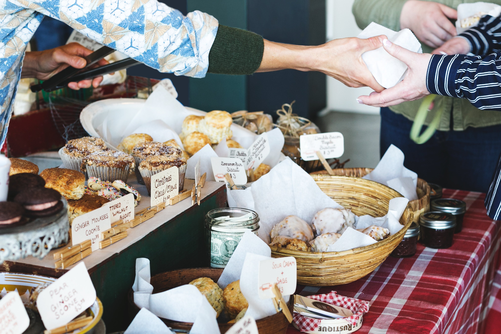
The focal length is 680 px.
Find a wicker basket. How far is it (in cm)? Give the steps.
Pixel: (353, 258)
Opposite edges: (314, 285), (382, 185)
Apparent size = sqrt((382 - 314)^2 + (285 - 185)^2) = 121 px
Physical size ≈ 21.6 cm
Depth = focal length * physical size / apparent size = 680 * 21.6 / 121 = 121.4 cm
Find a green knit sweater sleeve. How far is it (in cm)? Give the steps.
Pixel: (235, 51)
Opposite edges: (209, 57), (264, 45)
Apparent size = sqrt((264 - 209)^2 + (57 - 45)^2) = 56 px
Physical size ≈ 11.3 cm
Depth = focal length * physical size / apparent size = 680 * 11.3 / 56 = 137.2 cm
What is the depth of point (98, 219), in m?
1.034
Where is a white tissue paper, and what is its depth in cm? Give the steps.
Pixel: (384, 59)
Opposite edges: (386, 87), (390, 29)
Apparent size = sqrt((390 - 386)^2 + (87 - 29)^2) = 58 px
Physical size ≈ 12.9 cm
Depth = focal length * physical size / apparent size = 680 * 12.9 / 58 = 151.2 cm
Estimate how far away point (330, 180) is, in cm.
149.6
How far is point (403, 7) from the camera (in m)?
1.802
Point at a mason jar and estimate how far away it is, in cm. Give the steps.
Pixel: (227, 232)
Opposite edges: (210, 266), (243, 209)
Apparent size = sqrt((243 - 210)^2 + (266 - 209)^2) = 66 px
Physical size ≈ 11.1 cm
Depth = focal length * physical size / apparent size = 680 * 11.1 / 66 = 114.4 cm
